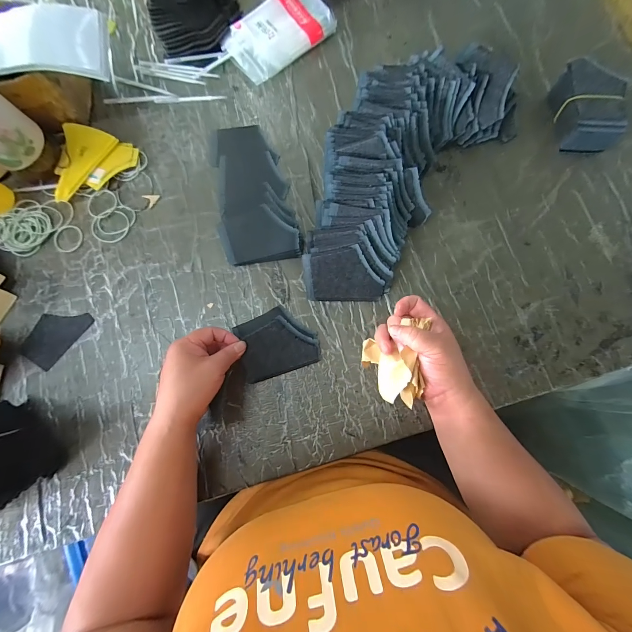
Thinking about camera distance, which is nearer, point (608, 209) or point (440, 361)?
point (440, 361)

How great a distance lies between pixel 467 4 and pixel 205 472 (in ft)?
2.606

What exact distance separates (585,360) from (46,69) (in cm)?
78.1

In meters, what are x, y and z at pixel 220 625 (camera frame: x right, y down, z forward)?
(-0.063, 0.202, 0.187)

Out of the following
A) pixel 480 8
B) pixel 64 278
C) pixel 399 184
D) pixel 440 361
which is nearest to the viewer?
pixel 440 361

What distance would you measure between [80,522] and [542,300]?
0.655 meters

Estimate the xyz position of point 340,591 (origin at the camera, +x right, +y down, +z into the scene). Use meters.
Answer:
(0.017, 0.187, 0.195)

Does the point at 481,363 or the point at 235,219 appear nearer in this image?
the point at 481,363

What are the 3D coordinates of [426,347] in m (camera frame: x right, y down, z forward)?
(0.114, 0.033, 0.295)

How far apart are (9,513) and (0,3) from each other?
675 millimetres

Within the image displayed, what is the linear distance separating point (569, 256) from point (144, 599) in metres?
0.629

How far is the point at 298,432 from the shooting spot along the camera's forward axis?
0.366m

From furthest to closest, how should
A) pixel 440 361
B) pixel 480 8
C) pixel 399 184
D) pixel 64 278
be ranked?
pixel 480 8
pixel 64 278
pixel 399 184
pixel 440 361

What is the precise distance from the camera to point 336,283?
1.262 feet

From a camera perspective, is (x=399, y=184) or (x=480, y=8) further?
(x=480, y=8)

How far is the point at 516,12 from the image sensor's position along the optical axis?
18.20 inches

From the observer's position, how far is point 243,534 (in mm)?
254

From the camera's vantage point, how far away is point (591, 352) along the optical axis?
37.1 cm

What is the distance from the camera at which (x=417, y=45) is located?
45.7 cm

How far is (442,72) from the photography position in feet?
1.275

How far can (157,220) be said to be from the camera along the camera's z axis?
426mm

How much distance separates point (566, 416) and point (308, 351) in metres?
0.640

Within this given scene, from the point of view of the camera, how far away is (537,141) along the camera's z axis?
42.2 centimetres
